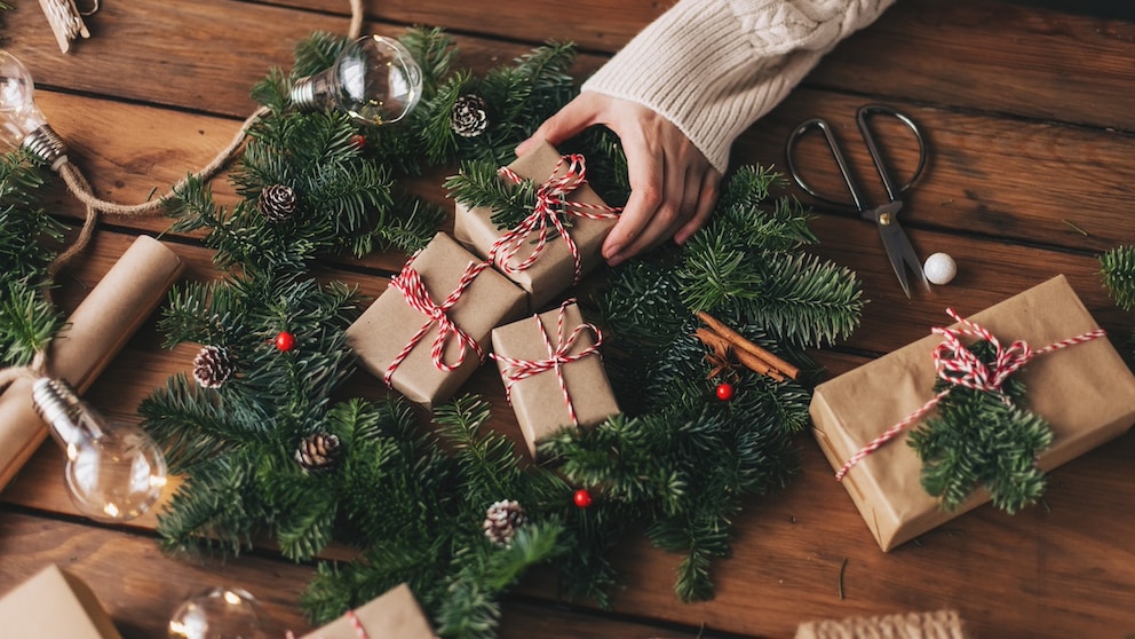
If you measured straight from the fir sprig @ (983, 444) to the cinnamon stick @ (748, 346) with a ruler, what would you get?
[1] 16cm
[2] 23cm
[1] 16cm

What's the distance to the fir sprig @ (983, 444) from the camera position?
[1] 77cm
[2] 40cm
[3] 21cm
[1] 77cm

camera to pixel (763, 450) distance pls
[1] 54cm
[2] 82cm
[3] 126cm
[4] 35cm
[2] 82cm

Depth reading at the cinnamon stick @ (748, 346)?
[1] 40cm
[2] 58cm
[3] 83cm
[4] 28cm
[3] 83cm

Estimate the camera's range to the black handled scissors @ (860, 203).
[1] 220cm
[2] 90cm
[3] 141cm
[2] 90cm

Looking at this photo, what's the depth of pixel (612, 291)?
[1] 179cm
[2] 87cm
[2] 87cm

